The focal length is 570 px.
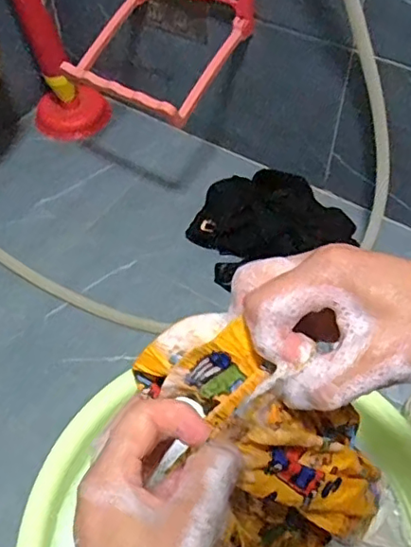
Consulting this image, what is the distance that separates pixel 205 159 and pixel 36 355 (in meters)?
0.48

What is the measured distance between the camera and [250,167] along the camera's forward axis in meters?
1.07

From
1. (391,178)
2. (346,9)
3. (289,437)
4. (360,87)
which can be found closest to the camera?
(289,437)

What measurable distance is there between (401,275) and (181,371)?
0.394 ft

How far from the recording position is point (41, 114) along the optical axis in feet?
3.83

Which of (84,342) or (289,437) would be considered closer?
(289,437)

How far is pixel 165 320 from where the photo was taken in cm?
86.0

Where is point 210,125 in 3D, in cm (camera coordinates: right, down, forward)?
(1.0, -28.2, 106.4)

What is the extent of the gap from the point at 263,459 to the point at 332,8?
659 millimetres

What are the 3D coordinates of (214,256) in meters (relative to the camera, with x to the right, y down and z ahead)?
(0.015, -0.028, 0.926)

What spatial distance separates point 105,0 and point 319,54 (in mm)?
465

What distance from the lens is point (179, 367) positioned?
0.30m

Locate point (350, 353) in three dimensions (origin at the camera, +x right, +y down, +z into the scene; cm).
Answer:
(6.6, 3.6, 26.0)

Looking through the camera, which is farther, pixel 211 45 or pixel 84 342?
pixel 211 45

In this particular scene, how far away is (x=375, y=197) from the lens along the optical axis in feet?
3.16

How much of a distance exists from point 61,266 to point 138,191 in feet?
0.70

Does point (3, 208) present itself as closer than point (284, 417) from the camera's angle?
No

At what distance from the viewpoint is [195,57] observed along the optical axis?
38.10 inches

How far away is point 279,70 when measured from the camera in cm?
90.9

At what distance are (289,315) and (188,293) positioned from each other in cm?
63.1

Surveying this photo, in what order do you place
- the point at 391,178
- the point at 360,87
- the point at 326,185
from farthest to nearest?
the point at 326,185
the point at 391,178
the point at 360,87

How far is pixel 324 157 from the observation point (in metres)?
0.99

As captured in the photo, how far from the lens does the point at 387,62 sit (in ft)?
2.54
